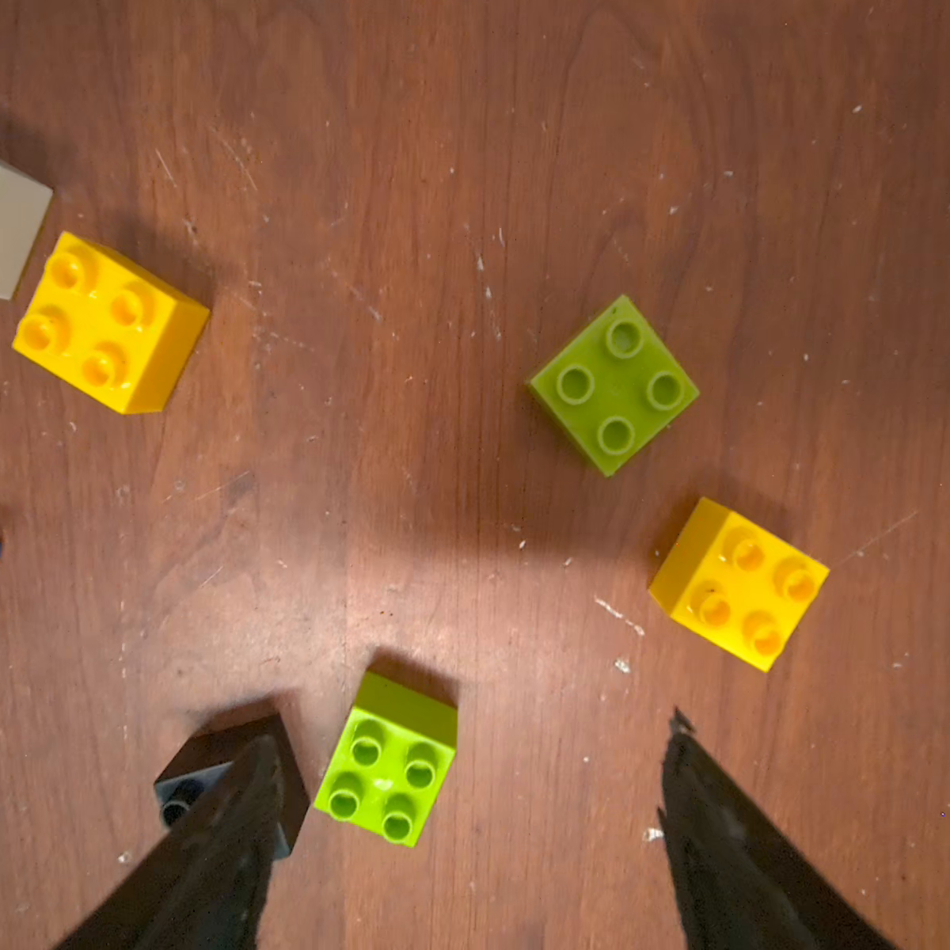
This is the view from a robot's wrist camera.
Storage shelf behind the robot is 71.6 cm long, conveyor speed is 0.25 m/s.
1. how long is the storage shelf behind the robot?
The storage shelf is 71.6 cm long.
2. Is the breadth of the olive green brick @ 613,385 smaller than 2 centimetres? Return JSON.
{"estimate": false}
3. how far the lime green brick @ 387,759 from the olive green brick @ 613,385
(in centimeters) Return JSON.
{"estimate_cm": 11.3}
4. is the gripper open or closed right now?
The gripper is open, with its two fingers spread apart.
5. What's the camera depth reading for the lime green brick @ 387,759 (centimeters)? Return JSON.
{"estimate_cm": 14.7}
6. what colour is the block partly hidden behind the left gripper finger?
It's black.
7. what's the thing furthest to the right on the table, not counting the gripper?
a yellow toy brick
